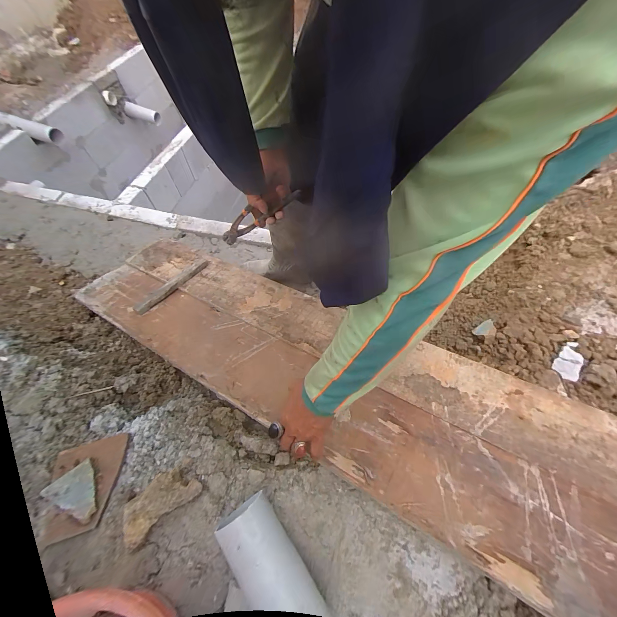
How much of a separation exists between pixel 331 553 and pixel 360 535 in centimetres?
5.8

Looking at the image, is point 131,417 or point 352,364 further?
point 131,417

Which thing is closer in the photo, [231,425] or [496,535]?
[496,535]

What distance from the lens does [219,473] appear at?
1.678 feet

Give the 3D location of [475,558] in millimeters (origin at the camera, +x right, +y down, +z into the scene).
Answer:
(252, 378, 408)

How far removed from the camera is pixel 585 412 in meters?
0.55

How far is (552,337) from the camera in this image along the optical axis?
2.200 feet

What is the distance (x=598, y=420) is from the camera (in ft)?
1.76

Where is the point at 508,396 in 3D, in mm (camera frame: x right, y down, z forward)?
(430, 189, 580)

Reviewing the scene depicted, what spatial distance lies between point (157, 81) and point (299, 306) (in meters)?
2.47

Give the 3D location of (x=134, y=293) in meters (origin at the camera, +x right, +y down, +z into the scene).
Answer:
(-0.591, -0.051, 0.917)

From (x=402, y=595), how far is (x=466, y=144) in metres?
0.60

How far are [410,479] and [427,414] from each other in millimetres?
137

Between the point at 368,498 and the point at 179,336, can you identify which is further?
the point at 179,336

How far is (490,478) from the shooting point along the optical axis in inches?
18.70

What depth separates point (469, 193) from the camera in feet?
0.55

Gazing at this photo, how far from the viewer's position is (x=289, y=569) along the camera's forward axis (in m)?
0.42

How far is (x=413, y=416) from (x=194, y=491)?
1.446ft

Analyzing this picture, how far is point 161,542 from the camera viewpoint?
0.47 meters

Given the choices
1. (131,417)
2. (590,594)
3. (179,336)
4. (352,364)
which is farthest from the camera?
(179,336)

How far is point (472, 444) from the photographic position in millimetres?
518

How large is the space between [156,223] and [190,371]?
2.433 ft

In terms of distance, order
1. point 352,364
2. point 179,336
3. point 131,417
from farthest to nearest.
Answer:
point 179,336
point 131,417
point 352,364
